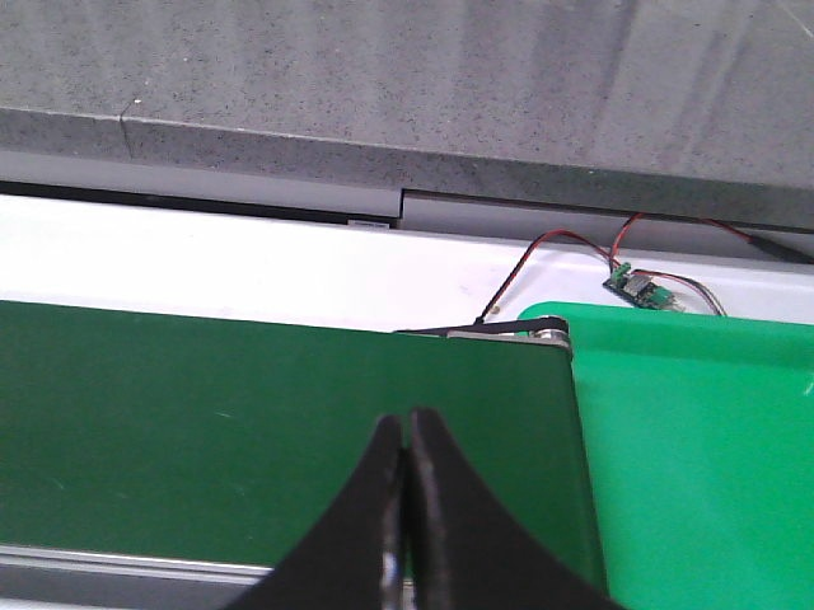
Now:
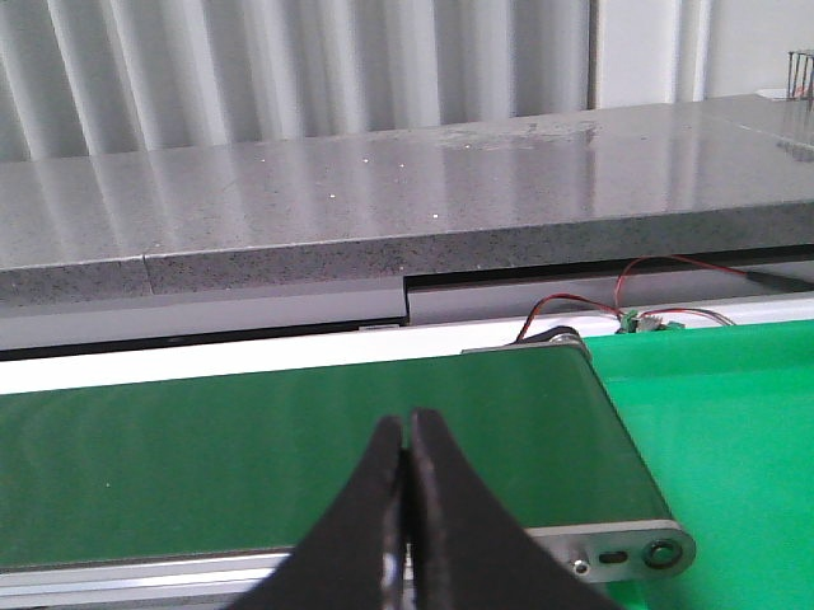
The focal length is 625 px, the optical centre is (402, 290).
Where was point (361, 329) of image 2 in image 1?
[351, 224]
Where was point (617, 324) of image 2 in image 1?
[607, 272]
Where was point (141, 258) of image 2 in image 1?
[118, 120]
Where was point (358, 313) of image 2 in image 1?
[349, 206]
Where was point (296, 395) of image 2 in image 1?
[280, 362]
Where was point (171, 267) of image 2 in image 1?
[151, 134]
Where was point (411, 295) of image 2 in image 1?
[407, 200]
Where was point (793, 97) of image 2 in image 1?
out of view
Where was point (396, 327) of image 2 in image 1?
[386, 227]
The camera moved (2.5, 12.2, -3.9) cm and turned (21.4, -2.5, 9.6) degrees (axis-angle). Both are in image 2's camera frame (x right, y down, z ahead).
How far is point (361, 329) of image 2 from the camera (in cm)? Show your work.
Match in image 1: (351, 224)
Lens distortion: small
With the camera's turn undone = (351, 224) rotated by (-21.4, 2.5, -9.6) degrees = (387, 468)
Parallax in y = 468 - 329 = 139 px
Pixels from centre = 468 - 290 = 178 px
Depth = (focal length * move down - pixels from centre * move ahead) / parallax = (625 * 12.2 - 178 * (-3.9)) / 139 = (7625 - (-694.2)) / 139 = 8319.2 / 139 = 59.9 cm
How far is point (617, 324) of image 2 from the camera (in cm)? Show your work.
Match in image 1: (607, 272)
Lens distortion: small
With the camera's turn undone = (607, 272) rotated by (-21.4, 2.5, -9.6) degrees = (663, 475)
Parallax in y = 475 - 324 = 151 px
Pixels from centre = 475 - 290 = 185 px
Depth = (focal length * move down - pixels from centre * move ahead) / parallax = (625 * 12.2 - 185 * (-3.9)) / 151 = (7625 - (-721.5)) / 151 = 8346.5 / 151 = 55.3 cm
